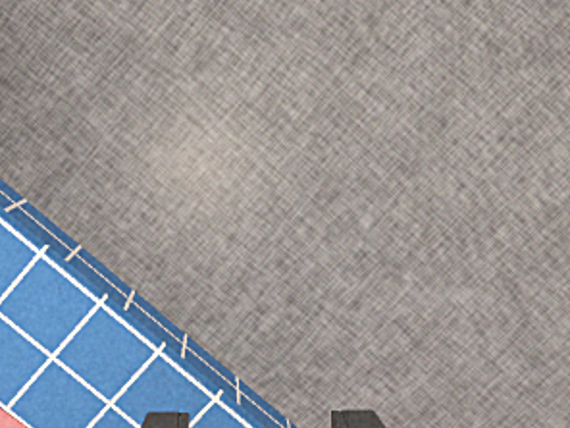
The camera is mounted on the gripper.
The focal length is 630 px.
- 3D distance between point (99, 85) and point (476, 53): 20.8 in
- depth to point (374, 26): 35.3 in
- Euclidean point (495, 116)–point (178, 220): 18.7 in
- camera depth of point (476, 53): 36.1 in
- point (170, 178) depth value: 35.7 in
- sensor-to-point (131, 60) distance: 34.3 in
- distance camera to point (495, 116): 36.8 in
- depth of point (178, 220): 36.1 in
